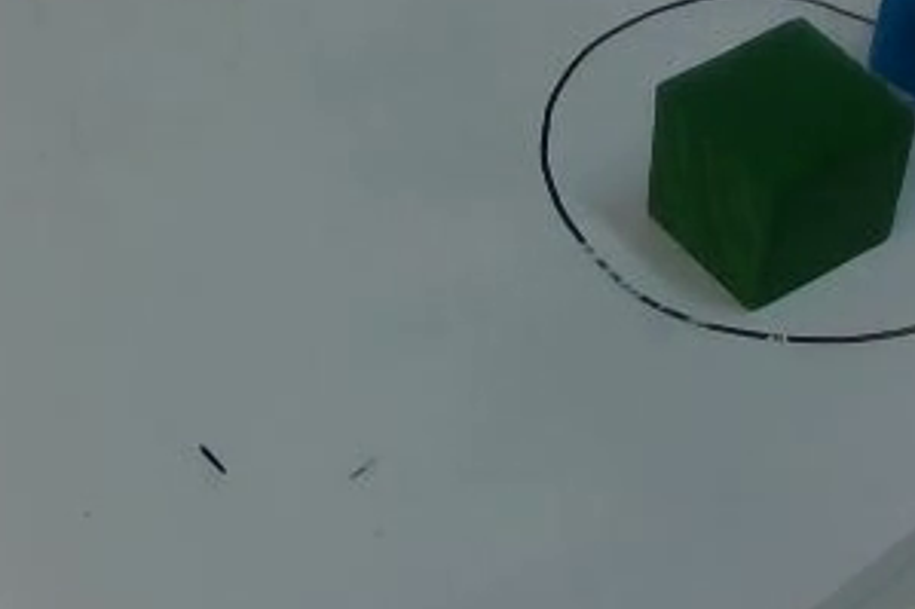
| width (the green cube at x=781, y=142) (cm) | 7.3 |
